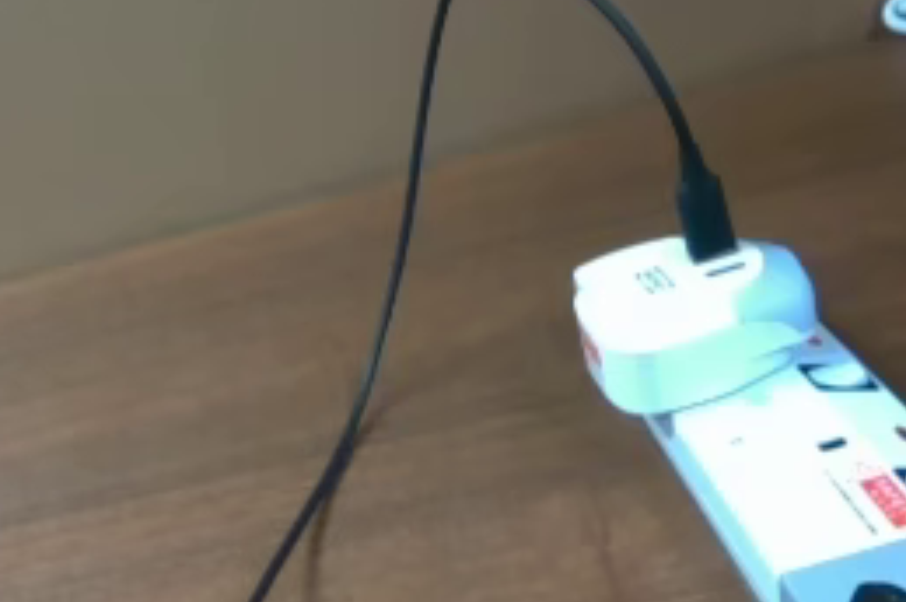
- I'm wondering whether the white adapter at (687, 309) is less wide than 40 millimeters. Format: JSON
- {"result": false}
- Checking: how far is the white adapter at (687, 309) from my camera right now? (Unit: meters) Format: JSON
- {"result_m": 0.337}
